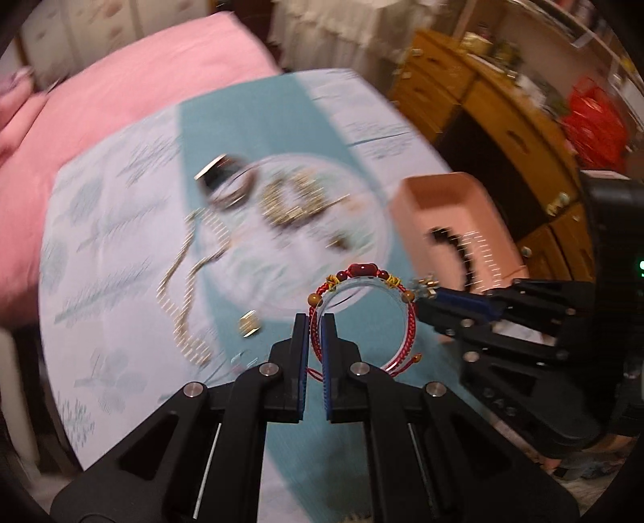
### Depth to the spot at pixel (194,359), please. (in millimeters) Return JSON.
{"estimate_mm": 199}

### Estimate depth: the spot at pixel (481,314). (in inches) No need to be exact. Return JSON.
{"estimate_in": 5}

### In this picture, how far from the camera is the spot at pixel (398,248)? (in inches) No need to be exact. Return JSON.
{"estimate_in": 11}

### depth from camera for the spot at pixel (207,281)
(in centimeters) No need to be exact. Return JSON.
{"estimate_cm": 23}

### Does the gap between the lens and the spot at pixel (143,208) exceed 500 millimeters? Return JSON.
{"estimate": false}

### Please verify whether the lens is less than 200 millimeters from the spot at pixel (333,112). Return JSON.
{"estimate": false}

